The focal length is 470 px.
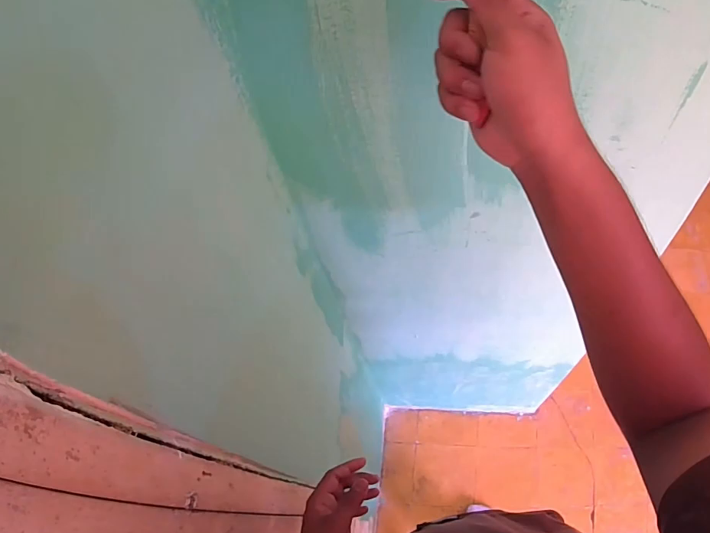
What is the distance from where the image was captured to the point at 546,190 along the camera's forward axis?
0.249 m

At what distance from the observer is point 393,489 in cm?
137.0

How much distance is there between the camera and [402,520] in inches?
51.45

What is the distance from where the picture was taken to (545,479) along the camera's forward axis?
4.340ft

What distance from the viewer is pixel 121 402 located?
0.261m

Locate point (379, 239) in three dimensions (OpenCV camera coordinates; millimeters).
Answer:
(33, -37, 650)

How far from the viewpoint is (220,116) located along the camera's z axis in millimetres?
389

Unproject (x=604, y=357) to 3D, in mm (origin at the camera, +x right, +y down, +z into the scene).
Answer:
(172, 60, 287)

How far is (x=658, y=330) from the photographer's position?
246mm

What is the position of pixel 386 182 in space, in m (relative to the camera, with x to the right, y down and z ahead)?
(0.036, -0.098, 0.540)

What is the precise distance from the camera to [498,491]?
133.1cm

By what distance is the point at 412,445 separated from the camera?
56.76 inches
